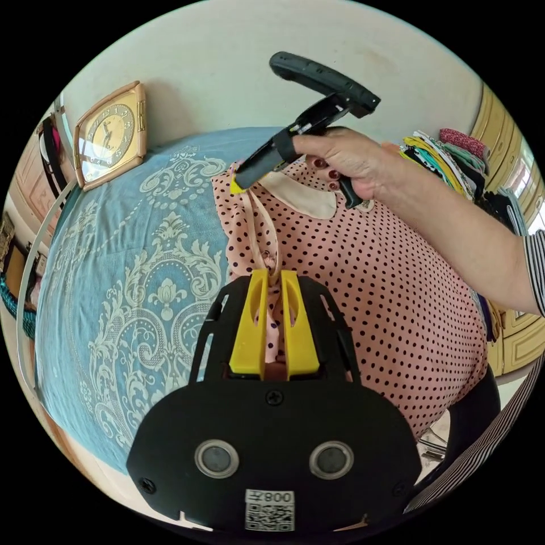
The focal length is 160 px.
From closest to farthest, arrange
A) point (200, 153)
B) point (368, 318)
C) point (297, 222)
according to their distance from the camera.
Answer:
point (368, 318), point (297, 222), point (200, 153)

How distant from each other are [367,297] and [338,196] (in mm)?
269

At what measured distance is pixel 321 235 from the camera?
303 mm

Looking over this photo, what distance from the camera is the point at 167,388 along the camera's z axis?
6.88 inches

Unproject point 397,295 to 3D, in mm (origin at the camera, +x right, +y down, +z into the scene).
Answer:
(244, 35, 263)

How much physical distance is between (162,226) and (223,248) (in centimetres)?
17.1

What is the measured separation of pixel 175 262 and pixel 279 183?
0.296 meters

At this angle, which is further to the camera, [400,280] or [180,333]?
[400,280]

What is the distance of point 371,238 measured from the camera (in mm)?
312

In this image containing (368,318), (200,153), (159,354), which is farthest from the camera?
(200,153)

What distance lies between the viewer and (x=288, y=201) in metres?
0.336

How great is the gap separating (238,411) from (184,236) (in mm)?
332

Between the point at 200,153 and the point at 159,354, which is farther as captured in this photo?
the point at 200,153

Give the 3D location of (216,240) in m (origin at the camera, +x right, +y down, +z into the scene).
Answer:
(-0.114, -0.071, 0.292)

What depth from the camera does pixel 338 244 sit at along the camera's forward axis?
293mm

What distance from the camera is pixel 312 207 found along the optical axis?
1.100 feet

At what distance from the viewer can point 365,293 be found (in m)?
0.261

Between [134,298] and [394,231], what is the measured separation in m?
0.608

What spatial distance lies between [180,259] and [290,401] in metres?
0.301

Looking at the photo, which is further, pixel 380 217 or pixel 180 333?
pixel 380 217

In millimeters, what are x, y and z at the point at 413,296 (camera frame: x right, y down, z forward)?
(293, 40, 264)

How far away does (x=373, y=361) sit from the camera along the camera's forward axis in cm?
21.1

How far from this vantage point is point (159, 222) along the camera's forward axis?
0.994ft
